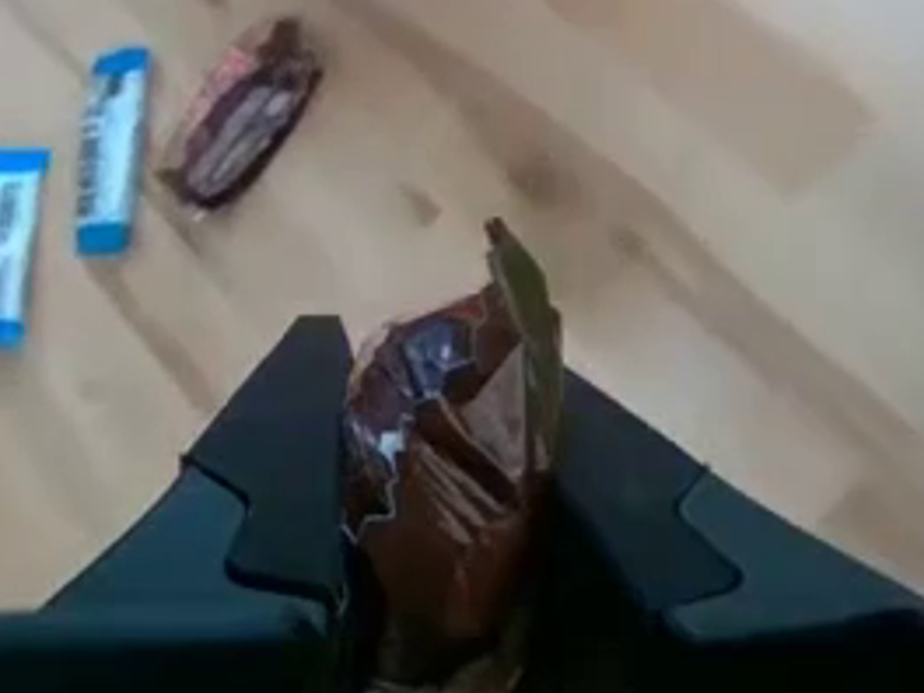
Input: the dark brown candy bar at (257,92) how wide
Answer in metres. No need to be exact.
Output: 0.04 m.
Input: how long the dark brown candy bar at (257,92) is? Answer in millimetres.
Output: 86 mm.
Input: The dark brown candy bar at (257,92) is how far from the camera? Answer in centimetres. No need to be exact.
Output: 48 cm.
